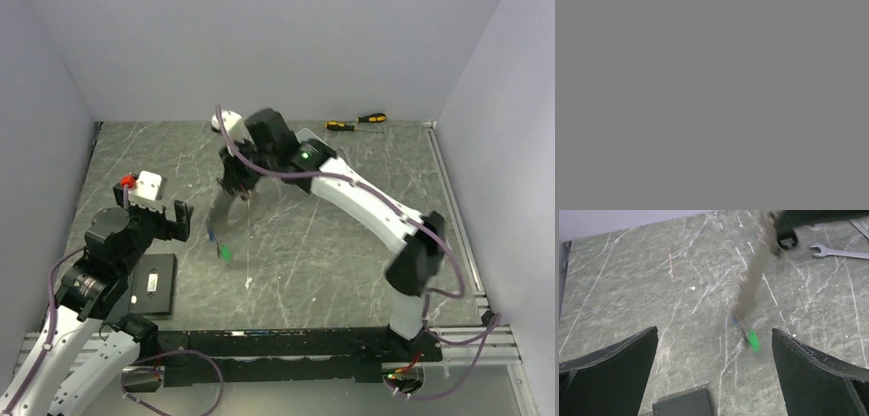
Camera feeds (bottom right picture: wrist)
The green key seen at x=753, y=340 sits 0.217m from the gripper's fingertips.
